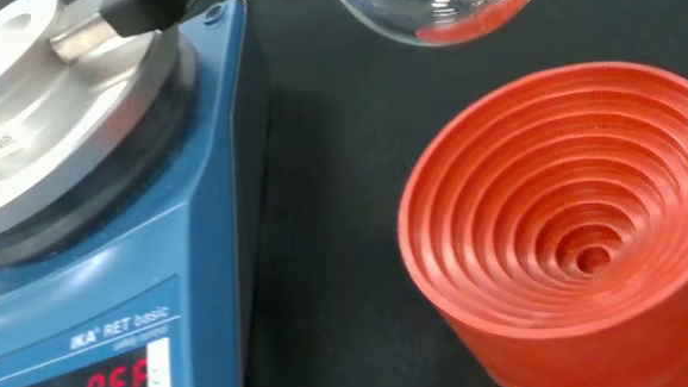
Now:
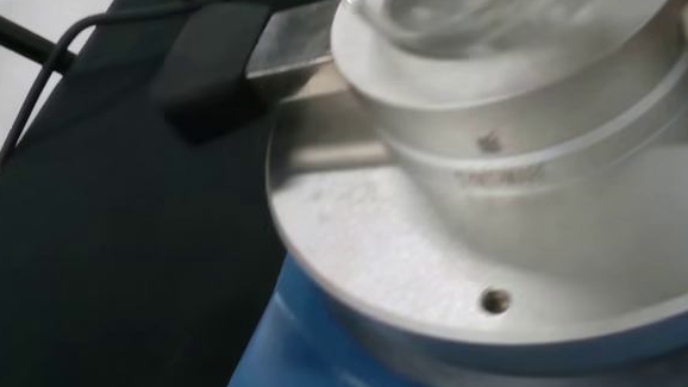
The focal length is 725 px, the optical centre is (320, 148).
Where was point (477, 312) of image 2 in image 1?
out of view
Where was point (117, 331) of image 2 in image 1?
out of view
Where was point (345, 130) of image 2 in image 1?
out of view
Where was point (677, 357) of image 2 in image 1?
[78, 207]
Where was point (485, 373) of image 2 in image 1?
[6, 247]
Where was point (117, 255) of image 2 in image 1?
out of view
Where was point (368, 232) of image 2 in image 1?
out of view
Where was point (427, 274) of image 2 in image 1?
out of view
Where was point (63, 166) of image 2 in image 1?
out of view
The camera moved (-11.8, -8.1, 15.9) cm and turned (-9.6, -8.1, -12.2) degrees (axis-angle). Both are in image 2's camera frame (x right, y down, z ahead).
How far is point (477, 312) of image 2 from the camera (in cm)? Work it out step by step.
Same point in image 1: out of view, so can't triangulate
Depth by eye ~ 13.8 cm
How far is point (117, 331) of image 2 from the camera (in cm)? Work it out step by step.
Same point in image 1: out of view, so can't triangulate
Depth by eye ~ 31.7 cm
